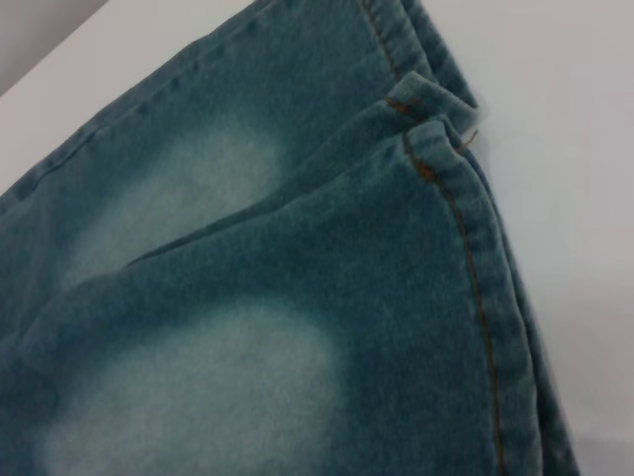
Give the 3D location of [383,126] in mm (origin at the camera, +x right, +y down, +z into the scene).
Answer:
(24, -45, 241)

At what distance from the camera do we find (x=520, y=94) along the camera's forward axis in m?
0.24

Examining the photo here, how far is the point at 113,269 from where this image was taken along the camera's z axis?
0.35m

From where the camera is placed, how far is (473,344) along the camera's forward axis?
0.712ft

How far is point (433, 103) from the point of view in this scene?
230mm

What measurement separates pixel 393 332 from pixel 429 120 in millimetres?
83

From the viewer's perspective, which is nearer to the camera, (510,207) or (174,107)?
(510,207)

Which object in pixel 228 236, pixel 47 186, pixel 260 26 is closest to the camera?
pixel 228 236

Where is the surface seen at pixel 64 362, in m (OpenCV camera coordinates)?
(-0.140, 0.067, 0.329)

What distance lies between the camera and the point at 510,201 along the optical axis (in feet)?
0.74

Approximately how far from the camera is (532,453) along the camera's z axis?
0.20 m

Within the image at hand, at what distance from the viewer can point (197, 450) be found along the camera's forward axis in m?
0.28

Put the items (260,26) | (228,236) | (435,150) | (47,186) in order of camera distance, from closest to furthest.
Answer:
(435,150) → (228,236) → (260,26) → (47,186)

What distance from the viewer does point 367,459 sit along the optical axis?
23.0cm

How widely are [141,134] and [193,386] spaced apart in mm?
170

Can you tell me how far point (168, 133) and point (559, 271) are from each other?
0.795 ft

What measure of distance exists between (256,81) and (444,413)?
0.20 metres

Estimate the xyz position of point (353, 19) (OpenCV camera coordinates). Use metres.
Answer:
(0.014, -0.107, 0.295)

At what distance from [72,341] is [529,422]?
0.775ft

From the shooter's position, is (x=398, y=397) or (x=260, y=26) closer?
(x=398, y=397)

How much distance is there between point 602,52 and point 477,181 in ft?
0.21

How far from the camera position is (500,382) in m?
0.21

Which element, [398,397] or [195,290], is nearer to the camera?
[398,397]
